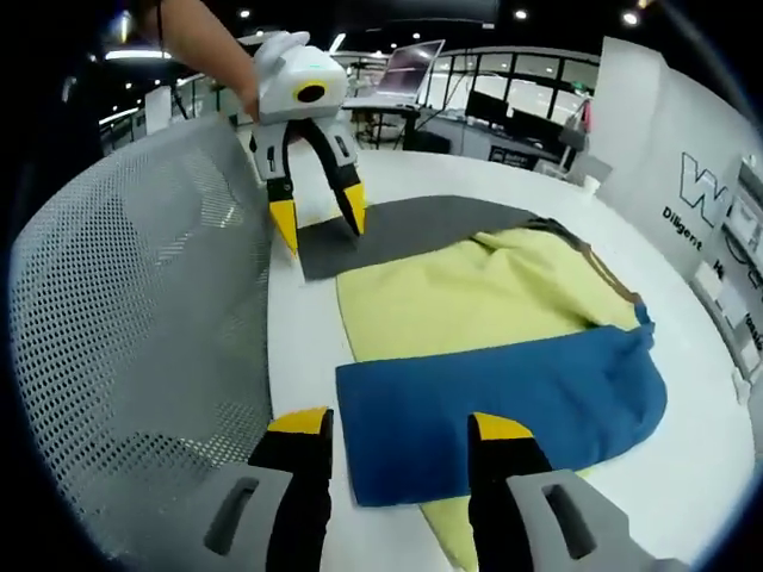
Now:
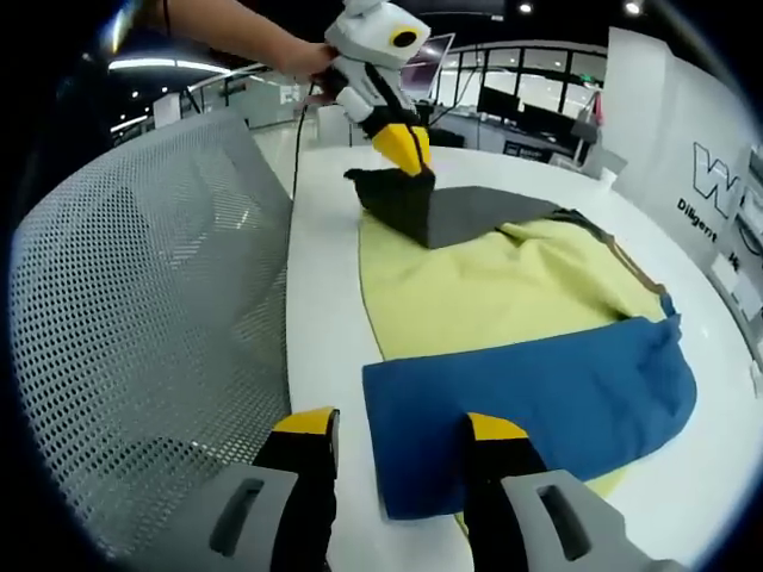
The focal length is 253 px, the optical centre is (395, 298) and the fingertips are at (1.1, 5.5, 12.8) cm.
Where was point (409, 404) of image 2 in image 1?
[379, 403]
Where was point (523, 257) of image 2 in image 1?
[493, 267]
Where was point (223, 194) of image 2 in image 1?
[208, 195]
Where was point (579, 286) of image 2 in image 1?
[549, 295]
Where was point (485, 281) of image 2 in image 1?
[455, 289]
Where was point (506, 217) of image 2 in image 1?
[480, 226]
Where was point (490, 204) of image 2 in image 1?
[465, 213]
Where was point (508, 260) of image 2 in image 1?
[478, 269]
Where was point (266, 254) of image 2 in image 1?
[248, 255]
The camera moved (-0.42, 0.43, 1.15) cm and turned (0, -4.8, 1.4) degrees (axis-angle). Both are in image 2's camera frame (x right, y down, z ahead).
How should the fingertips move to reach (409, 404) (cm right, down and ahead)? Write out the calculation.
Same point in image 1: (379, 403)
Lens distortion: small
Without the rotation = (379, 403) rotated by (0, 4.8, -1.4) degrees = (403, 403)
Shift in x = 403 − 409 = -6 px, too small to triangulate
Depth ≈ 12.5 cm
Right of the camera ≈ 0.7 cm
Down from the camera ≈ 5.6 cm
Offset = (right, down, depth) − fingertips = (0.7, 5.6, 12.5) − (1.1, 5.5, 12.8) = (-0.4, 0.1, -0.3) cm
Is that point where the fingertips would close? yes
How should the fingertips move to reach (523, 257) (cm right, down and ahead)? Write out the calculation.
Same point in image 1: (493, 267)
Lens distortion: small
Without the rotation = (493, 267) rotated by (0, 4.8, -1.4) degrees = (517, 263)
Shift in x = 517 − 523 = -6 px, too small to triangulate
Depth ≈ 20.2 cm
Right of the camera ≈ 11.4 cm
Down from the camera ≈ -3.6 cm
Offset = (right, down, depth) − fingertips = (11.4, -3.6, 20.2) − (1.1, 5.5, 12.8) = (10.3, -9.1, 7.4) cm
Is that point where the fingertips would close? no
